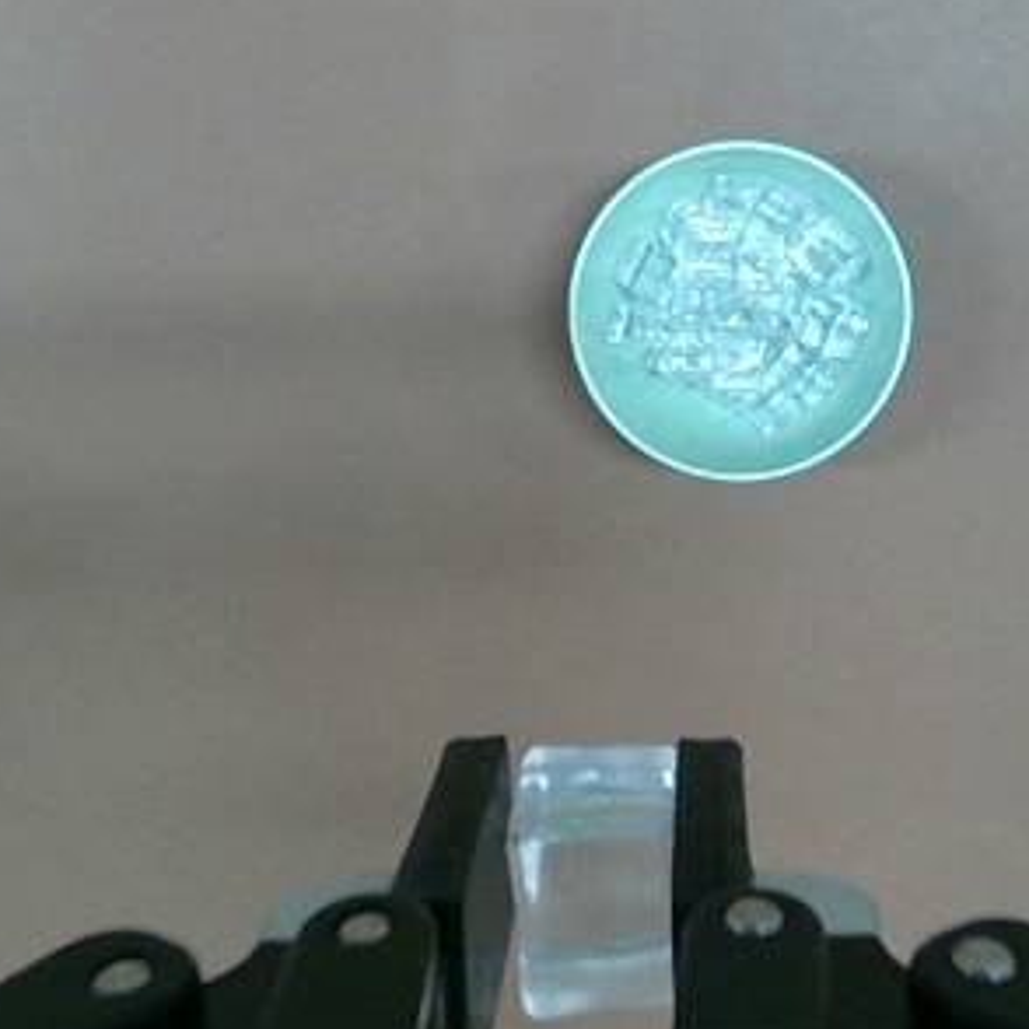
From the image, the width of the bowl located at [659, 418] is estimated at 13.6 cm.
